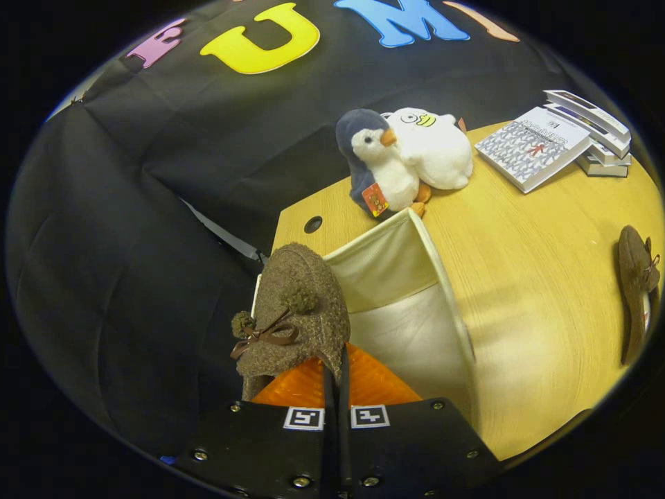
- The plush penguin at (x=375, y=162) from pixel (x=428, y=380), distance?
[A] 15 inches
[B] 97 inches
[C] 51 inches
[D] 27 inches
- [A]
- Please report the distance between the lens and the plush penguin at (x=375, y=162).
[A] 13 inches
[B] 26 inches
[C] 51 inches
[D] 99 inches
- [A]
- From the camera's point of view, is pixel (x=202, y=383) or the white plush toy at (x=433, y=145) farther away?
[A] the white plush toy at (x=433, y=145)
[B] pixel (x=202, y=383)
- [B]
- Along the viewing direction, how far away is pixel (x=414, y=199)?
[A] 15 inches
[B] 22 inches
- [A]
